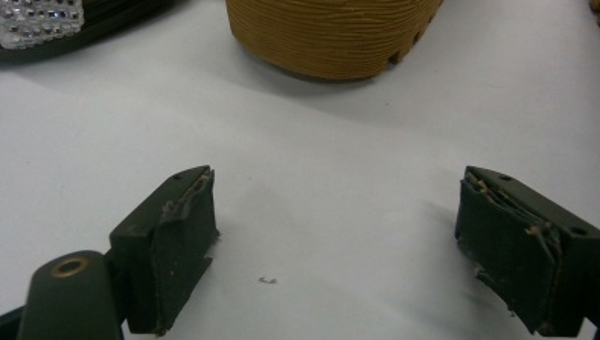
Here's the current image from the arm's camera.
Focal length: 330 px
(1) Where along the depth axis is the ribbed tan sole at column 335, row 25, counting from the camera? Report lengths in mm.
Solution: 115mm
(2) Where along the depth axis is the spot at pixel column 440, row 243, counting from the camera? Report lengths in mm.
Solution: 101mm
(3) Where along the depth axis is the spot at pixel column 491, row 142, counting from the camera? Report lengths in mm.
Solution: 122mm
